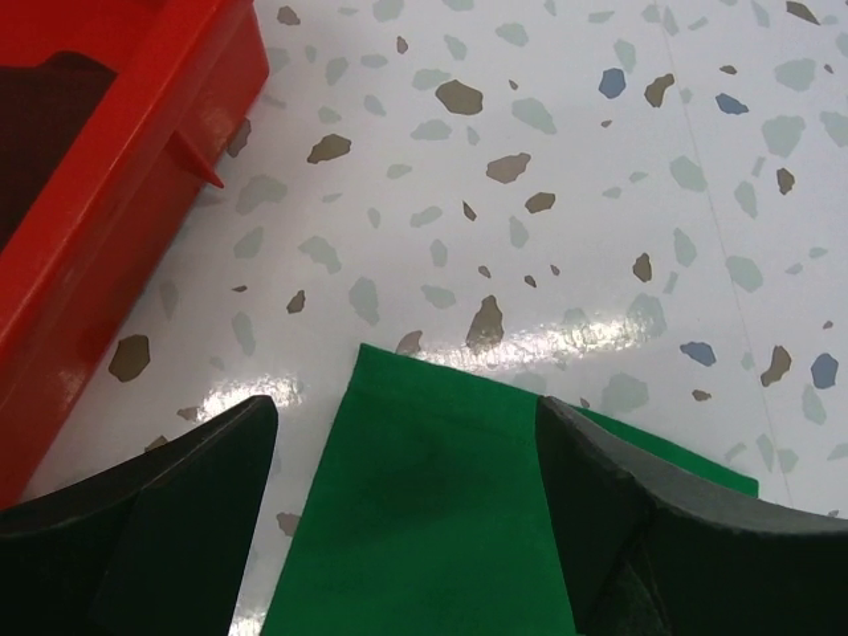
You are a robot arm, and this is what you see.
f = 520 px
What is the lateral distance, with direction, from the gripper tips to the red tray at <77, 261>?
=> 8.3 cm left
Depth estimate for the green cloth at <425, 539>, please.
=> about 19.6 cm
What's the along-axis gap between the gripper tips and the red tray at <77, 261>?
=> about 1.9 cm
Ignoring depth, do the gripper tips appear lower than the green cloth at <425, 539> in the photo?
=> no
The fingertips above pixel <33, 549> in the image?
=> yes
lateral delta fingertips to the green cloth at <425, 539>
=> 0.6 cm right
